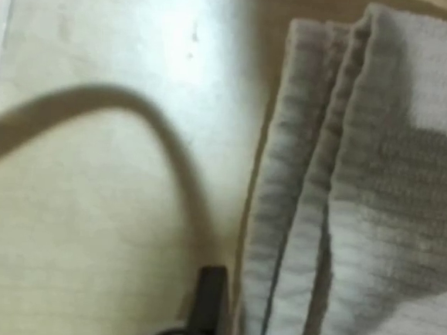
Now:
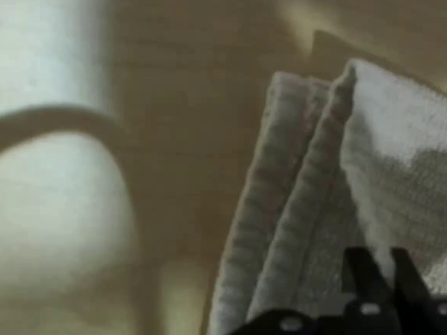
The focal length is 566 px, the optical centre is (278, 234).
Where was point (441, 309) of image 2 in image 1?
on the gripper
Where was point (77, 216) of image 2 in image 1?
[235, 166]
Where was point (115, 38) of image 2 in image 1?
out of view
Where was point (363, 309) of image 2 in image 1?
on the gripper
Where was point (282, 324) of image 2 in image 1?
on the gripper
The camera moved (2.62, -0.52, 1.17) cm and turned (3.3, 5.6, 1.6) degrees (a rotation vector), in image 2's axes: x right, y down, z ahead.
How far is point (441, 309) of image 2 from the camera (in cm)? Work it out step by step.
In image 1: it moves with the camera, so can't triangulate
Depth by eye: about 12.9 cm
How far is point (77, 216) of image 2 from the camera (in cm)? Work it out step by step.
In image 1: (235, 166)
Lens distortion: small
With the camera's turn undone = (235, 166) rotated by (-3.3, -5.6, -1.6) degrees = (178, 200)
Shift in x = 178 - 77 = 101 px
Pixels from centre = 178 - 278 = -100 px
Depth = (focal length * move right - pixels from centre * move ahead) / shift = (566 * 2.62 - (-100) * 1.17) / 101 = (1482.92 - (-117)) / 101 = 1599.92 / 101 = 15.8 cm
